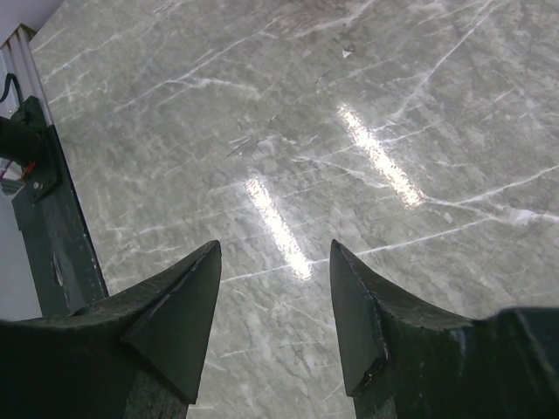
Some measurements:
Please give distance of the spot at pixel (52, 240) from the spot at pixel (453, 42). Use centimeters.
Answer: 57.8cm
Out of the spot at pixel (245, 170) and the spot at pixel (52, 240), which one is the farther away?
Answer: the spot at pixel (52, 240)
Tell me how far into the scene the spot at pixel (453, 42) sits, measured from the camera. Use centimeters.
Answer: 32.3cm
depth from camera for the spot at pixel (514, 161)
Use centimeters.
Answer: 28.5cm
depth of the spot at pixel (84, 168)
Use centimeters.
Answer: 51.6cm
